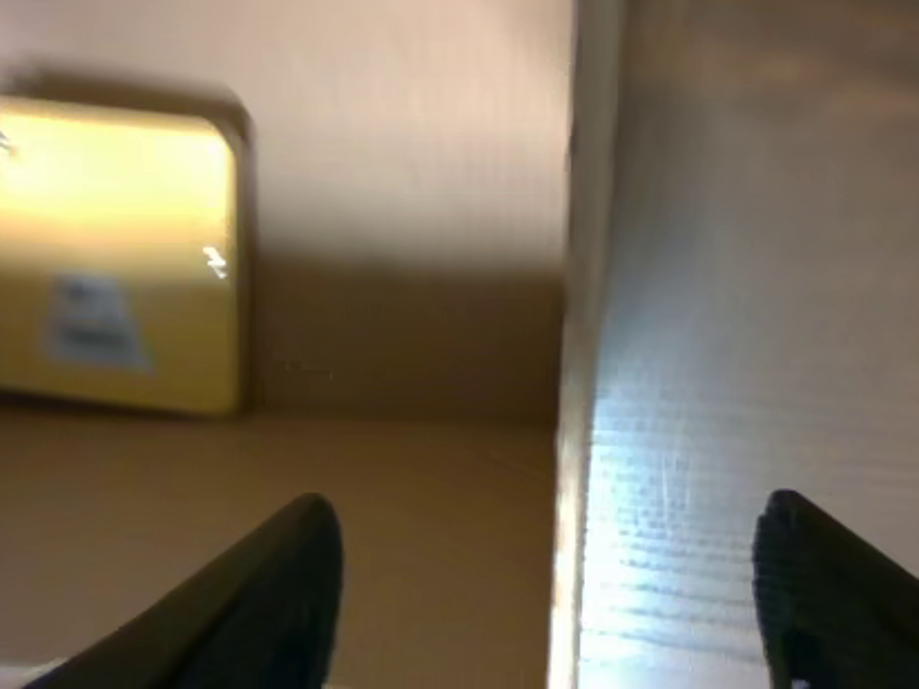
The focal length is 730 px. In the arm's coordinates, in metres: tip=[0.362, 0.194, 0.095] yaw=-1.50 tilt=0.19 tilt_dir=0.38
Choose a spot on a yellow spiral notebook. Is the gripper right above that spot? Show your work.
Yellow spiral notebook: at (79, 195)
Going straight down, the gripper lands at: (564, 313)
Error right in the picture ≈ -0.128 m
Error up in the picture ≈ 0.033 m
Picture right, in the arm's axes = (cos(yaw), sin(yaw)) = (cos(-1.50), sin(-1.50)) = (0.071, -0.997)
Picture up, in the arm's axes = (-sin(yaw), cos(yaw)) = (0.997, 0.071)
Move = error right × picture right + error up × picture up = -0.128 × (0.071, -0.997) + 0.033 × (0.997, 0.071) = (0.024, 0.130) m
New position = tip + move = (0.362, 0.194) + (0.024, 0.130) = (0.386, 0.324) m
Length of the move = √(0.024² + 0.130²) = 0.132 m
Lined up (within 0.02 m)? 0.132 ≥ 0.02, so no
